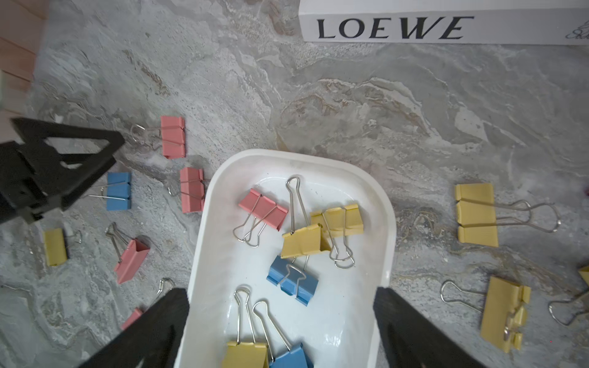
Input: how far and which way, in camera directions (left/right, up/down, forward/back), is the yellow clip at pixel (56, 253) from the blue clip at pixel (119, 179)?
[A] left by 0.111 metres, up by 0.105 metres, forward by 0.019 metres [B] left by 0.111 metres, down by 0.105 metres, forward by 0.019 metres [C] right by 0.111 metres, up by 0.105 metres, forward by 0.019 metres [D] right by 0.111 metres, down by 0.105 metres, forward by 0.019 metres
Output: B
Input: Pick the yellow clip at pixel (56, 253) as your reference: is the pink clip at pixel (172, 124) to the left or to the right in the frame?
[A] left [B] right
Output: B
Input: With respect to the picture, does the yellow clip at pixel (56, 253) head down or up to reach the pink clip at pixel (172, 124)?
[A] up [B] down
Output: A
